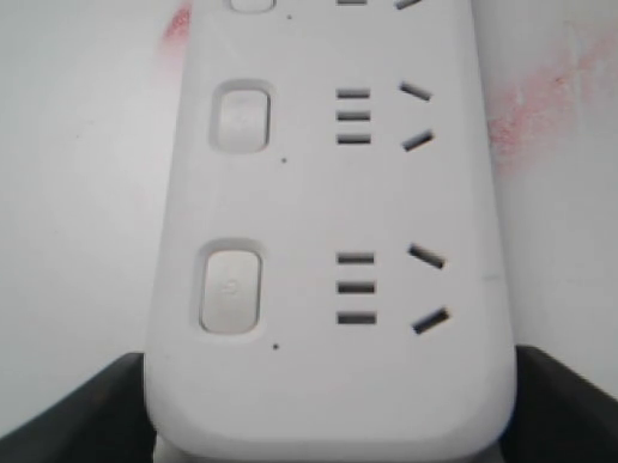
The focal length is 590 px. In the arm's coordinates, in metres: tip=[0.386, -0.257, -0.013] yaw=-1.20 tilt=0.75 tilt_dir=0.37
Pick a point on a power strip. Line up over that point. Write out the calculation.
Power strip: pixel (329, 337)
Where the gripper would land: (331, 417)
Gap right in the image ~ 0.000 m
Gap up in the image ~ 0.010 m
Image right, in the arm's axes = (cos(yaw), sin(yaw)) = (cos(-1.20), sin(-1.20)) = (0.362, -0.932)
Image up, in the arm's axes = (-sin(yaw), cos(yaw)) = (0.932, 0.362)
Move = gap right * image right + gap up * image up = 0.000 * (0.362, -0.932) + 0.010 * (0.932, 0.362) = (0.009, 0.004) m
Goal = tip + move = (0.386, -0.257) + (0.009, 0.004) = (0.395, -0.253) m
Length of the move = sqrt(0.009**2 + 0.004**2) = 0.010 m
Lined up before the move (within 0.02 m)? 0.010 < 0.02, so yes
